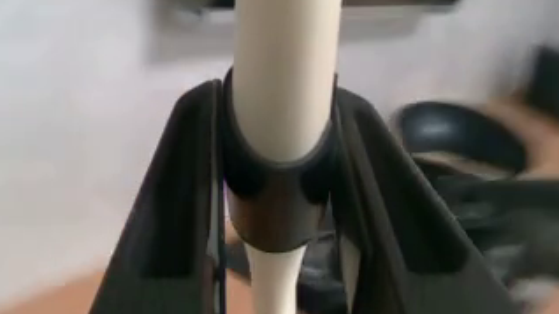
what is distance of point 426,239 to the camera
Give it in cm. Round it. 8 cm
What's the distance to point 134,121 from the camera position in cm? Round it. 79 cm
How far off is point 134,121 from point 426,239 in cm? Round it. 74 cm
